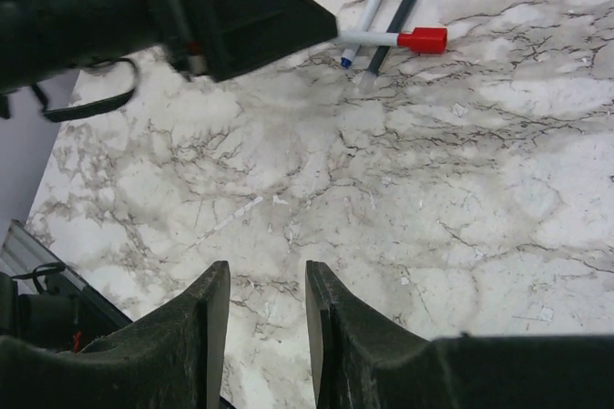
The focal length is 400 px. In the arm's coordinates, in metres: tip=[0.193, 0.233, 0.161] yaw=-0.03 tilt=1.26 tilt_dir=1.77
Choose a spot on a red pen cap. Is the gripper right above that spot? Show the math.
Red pen cap: pixel (424, 40)
Spot straight below the gripper: (404, 301)
Offset right in the image ≈ 0.042 m
Offset up in the image ≈ 0.179 m
Image right, in the arm's axes = (cos(yaw), sin(yaw)) = (cos(-0.03), sin(-0.03)) = (1.000, -0.030)
Image up, in the arm's axes = (-sin(yaw), cos(yaw)) = (0.030, 1.000)
Move = offset right × image right + offset up × image up = 0.042 × (1.000, -0.030) + 0.179 × (0.030, 1.000) = (0.047, 0.178) m
Target = tip + move = (0.193, 0.233) + (0.047, 0.178) = (0.240, 0.411) m
Length of the move = √(0.047² + 0.178²) = 0.184 m
Lined up (within 0.02 m)? 0.184 ≥ 0.02, so no
